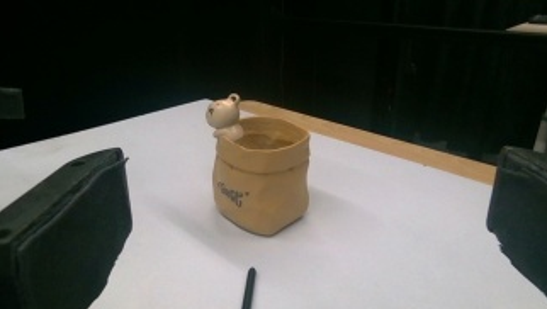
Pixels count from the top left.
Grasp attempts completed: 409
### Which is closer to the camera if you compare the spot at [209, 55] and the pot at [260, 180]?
the pot at [260, 180]

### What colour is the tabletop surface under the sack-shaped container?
White or pale grey

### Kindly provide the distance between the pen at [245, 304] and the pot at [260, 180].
approx. 87 mm

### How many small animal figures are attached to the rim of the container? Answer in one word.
One

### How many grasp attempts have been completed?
409 grasp attempts have been completed.

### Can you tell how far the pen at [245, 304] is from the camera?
approx. 234 mm

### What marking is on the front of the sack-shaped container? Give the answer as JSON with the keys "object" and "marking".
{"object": "sack-shaped container", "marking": "dark lettering"}

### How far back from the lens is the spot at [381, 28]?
approx. 1172 mm

